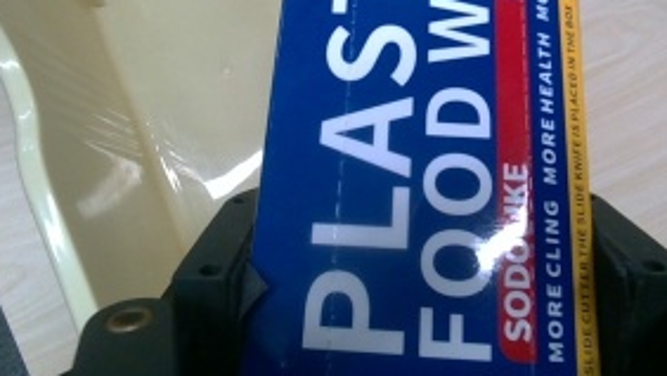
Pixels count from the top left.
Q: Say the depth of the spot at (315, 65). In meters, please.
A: Estimated at 0.091 m.
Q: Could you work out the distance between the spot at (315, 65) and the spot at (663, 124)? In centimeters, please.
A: Looks like 40.1 cm.
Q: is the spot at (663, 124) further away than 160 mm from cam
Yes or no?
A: Yes.
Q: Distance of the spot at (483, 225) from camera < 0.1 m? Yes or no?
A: Yes.
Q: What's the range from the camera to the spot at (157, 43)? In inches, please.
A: I'd estimate 14.1 in.
